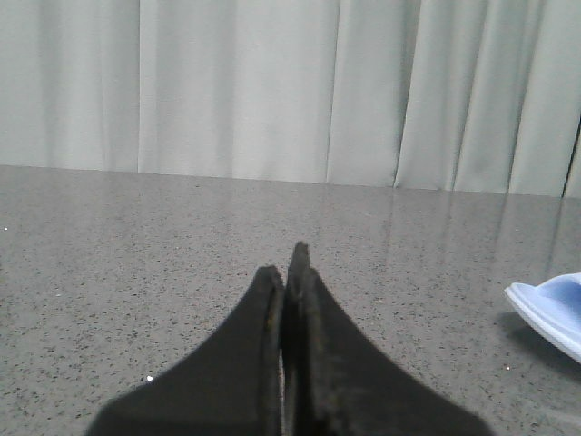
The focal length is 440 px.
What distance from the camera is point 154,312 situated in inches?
13.09

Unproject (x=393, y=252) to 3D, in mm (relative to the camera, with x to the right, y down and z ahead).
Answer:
(110, 58, 479)

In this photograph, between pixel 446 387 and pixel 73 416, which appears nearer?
pixel 73 416

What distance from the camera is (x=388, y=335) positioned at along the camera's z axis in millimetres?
319

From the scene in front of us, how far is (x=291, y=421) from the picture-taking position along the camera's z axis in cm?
9.1

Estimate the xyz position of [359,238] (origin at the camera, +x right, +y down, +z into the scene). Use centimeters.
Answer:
(7.9, 4.7, 51.3)

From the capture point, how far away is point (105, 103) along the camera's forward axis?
0.714 meters

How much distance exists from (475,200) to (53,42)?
701 mm

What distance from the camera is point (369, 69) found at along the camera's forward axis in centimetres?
71.3

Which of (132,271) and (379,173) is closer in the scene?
(132,271)

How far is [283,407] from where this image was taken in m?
0.110

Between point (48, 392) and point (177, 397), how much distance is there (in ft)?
0.770

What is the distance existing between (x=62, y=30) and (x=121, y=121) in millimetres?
154

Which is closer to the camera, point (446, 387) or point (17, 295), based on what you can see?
point (446, 387)

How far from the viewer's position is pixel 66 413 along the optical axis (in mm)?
232

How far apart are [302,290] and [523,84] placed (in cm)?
76.2

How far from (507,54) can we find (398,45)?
176mm

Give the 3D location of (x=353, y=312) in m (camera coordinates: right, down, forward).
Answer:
(0.049, 0.089, 0.349)

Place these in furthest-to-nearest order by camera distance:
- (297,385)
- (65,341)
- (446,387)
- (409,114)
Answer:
(409,114) → (65,341) → (446,387) → (297,385)

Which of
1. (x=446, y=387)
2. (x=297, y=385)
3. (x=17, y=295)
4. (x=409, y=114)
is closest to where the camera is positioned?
(x=297, y=385)

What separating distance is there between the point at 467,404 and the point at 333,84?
0.552 metres

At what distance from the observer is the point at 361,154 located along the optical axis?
752 mm

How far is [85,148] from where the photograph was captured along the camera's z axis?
73.7cm
